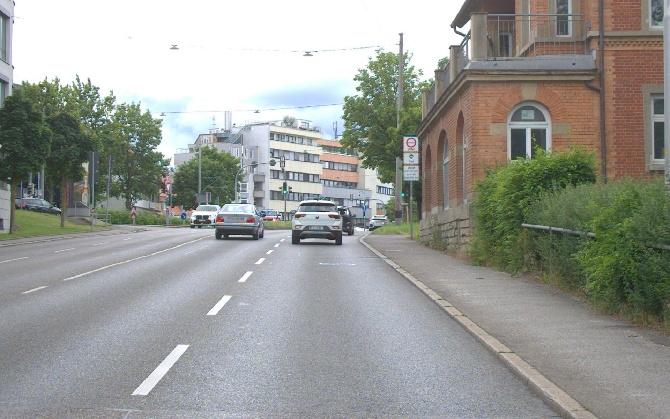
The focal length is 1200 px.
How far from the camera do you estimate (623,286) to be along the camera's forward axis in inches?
581

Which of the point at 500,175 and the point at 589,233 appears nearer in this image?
the point at 589,233

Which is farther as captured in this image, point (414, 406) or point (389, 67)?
point (389, 67)

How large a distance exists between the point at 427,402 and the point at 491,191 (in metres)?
18.1

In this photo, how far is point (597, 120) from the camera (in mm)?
28590

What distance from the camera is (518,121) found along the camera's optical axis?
1128 inches

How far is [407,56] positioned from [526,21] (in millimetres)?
44828

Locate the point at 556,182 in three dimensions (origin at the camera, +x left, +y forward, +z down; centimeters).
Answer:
(-406, 2170, -42)

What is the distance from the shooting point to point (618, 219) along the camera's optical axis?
50.3ft

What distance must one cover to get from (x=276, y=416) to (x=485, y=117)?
2086 cm

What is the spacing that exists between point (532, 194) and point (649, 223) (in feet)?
27.4

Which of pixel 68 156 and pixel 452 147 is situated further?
pixel 68 156

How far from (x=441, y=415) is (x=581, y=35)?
22444 mm

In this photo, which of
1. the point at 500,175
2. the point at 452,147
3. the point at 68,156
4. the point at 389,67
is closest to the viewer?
the point at 500,175

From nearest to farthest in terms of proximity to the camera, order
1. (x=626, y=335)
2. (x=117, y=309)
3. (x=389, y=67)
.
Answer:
(x=626, y=335) < (x=117, y=309) < (x=389, y=67)

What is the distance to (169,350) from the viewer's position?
38.1ft

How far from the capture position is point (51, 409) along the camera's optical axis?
27.7 ft

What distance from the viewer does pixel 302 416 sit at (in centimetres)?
840

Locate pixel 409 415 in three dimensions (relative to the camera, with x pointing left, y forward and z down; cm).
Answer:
(-54, 853, 149)

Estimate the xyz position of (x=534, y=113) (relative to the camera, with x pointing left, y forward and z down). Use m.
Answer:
(-4.85, 28.82, -2.19)

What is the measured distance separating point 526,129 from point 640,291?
564 inches

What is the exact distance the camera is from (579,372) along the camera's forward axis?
10220 mm

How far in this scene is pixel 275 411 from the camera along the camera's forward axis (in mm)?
8553
